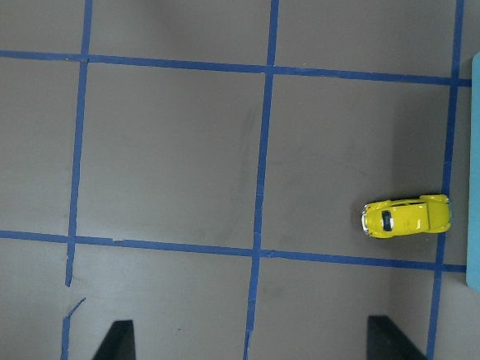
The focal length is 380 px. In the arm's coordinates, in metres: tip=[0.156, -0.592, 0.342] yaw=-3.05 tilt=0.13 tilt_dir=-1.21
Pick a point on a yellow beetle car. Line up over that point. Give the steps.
Yellow beetle car: pixel (389, 218)
Spot straight below the gripper: (239, 239)
Error right in the image ≈ 0.182 m
Error up in the image ≈ 0.027 m
Image right, in the arm's axes = (cos(yaw), sin(yaw)) = (cos(-3.05), sin(-3.05)) = (-0.996, -0.091)
Image up, in the arm's axes = (-sin(yaw), cos(yaw)) = (0.091, -0.996)
Move = error right × image right + error up × image up = 0.182 × (-0.996, -0.091) + 0.027 × (0.091, -0.996) = (-0.179, -0.043) m
Target = tip + move = (0.156, -0.592) + (-0.179, -0.043) = (-0.023, -0.635) m
Distance to move = √((-0.179)² + (-0.043)²) = 0.184 m
Lined up already (within 0.02 m)? 0.184 ≥ 0.02, so no
